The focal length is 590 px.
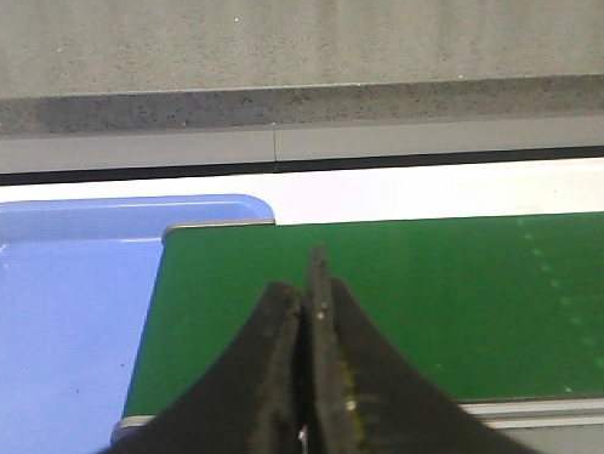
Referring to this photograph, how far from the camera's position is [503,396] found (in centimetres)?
30.5

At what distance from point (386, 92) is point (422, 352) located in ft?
0.96

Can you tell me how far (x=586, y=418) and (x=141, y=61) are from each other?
1.631 ft

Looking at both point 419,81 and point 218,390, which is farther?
point 419,81

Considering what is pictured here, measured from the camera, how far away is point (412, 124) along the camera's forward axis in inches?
22.65

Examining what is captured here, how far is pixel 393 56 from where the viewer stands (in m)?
0.60

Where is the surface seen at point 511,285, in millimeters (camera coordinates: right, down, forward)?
(127, 35, 366)

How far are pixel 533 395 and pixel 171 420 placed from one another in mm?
275

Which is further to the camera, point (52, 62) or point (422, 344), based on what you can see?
point (52, 62)

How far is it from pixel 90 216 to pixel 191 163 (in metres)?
0.13

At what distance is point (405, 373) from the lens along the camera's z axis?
8.0cm

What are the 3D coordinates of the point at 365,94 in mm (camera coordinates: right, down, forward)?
(60, -124, 550)

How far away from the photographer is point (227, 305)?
36.3 cm

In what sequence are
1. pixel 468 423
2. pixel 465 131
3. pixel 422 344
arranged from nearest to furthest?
pixel 468 423, pixel 422 344, pixel 465 131

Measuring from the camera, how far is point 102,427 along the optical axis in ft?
1.23

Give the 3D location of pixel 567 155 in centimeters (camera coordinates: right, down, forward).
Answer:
(27.0, -7.3, 60.6)

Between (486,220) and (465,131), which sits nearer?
(486,220)

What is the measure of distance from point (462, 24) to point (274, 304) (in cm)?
64.7

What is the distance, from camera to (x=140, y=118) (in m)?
0.56

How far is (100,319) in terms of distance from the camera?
17.49 inches

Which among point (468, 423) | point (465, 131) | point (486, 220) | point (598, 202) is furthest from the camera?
point (465, 131)

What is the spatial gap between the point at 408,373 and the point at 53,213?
1.578 ft

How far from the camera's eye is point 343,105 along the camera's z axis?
557mm
